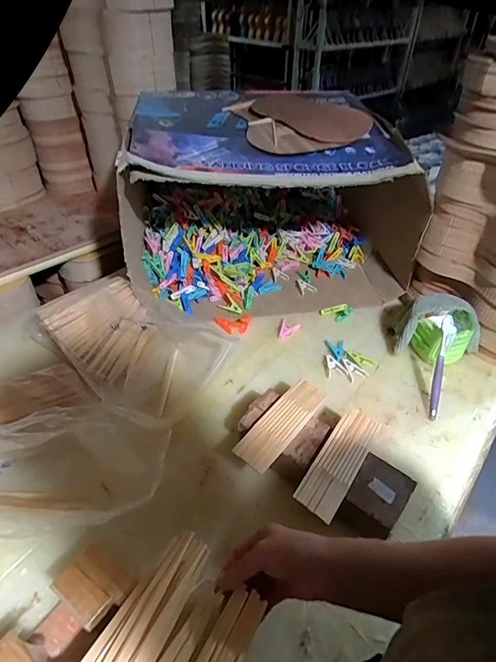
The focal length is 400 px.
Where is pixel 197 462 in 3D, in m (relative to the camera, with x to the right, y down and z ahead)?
(-0.076, 0.197, 0.609)

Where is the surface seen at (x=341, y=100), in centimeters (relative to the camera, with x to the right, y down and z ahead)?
(23.6, -58.2, 102.3)

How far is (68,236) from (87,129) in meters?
0.361

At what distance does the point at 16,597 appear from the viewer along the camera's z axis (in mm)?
475

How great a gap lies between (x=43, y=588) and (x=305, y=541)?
32.4 centimetres

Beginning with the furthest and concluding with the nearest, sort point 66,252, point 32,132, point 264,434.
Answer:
1. point 32,132
2. point 66,252
3. point 264,434

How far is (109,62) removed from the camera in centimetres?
99.7

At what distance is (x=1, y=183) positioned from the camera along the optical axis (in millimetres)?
1189

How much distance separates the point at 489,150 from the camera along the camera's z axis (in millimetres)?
655

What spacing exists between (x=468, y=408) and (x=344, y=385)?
0.699 feet

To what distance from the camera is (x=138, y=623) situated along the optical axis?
1.307ft

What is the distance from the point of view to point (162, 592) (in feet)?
1.364

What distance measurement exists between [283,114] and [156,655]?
1.072 meters

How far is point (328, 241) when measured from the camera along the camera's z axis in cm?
110.8

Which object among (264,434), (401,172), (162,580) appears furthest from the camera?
(401,172)

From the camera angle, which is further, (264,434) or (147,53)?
(147,53)

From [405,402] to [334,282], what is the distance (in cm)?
37.8

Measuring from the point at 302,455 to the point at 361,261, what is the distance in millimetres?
653

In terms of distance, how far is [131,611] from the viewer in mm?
407

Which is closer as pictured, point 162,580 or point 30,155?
point 162,580

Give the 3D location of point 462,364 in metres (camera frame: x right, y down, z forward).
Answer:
(0.417, 0.064, 0.786)

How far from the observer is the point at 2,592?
18.85 inches

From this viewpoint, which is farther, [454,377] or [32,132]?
[32,132]
